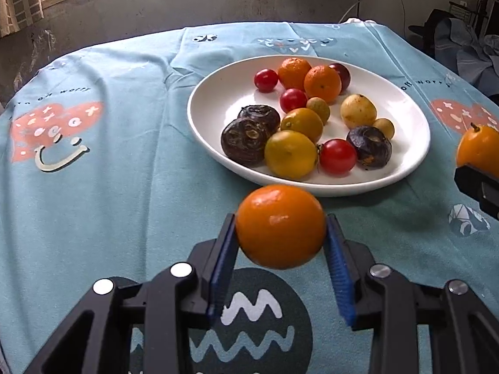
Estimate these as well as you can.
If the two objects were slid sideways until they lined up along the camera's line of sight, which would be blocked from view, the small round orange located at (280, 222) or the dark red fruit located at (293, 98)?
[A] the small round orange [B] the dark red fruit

B

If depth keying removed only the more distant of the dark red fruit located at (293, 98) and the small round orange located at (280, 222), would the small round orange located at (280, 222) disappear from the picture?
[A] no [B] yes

A

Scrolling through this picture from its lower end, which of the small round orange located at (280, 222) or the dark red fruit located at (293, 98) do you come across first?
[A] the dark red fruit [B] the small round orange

B

